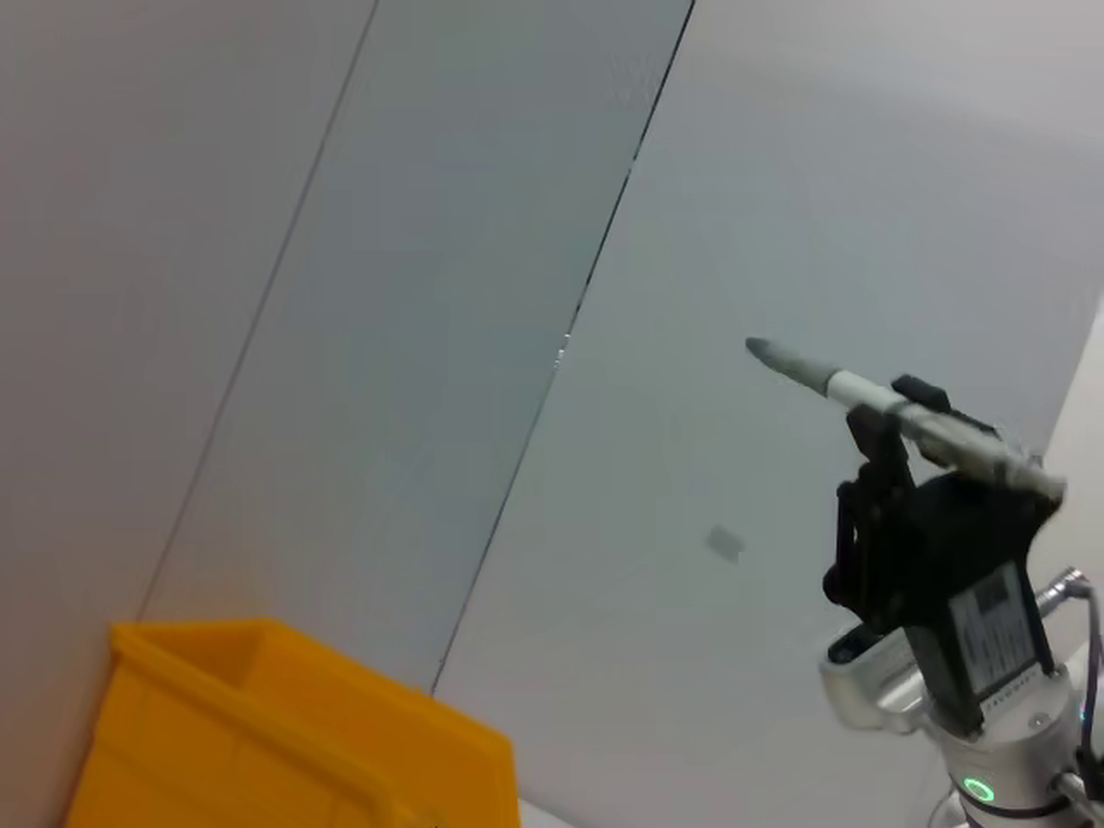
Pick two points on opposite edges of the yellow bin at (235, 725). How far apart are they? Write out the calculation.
True size ≈ 20.6 cm
Edge pixels: (97, 724), (480, 724)
Apparent size = 480 - 97 = 383 px
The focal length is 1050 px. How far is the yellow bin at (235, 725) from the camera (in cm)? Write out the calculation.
Distance = focal length * true size / apparent size = 1050 * 20.6 / 383 = 56.5 cm
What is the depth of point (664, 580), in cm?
89.6
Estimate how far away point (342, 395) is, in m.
0.668
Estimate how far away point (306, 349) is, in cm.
62.0
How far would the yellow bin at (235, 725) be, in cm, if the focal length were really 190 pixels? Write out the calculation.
Distance = focal length * true size / apparent size = 190 * 20.6 / 383 = 10.2 cm
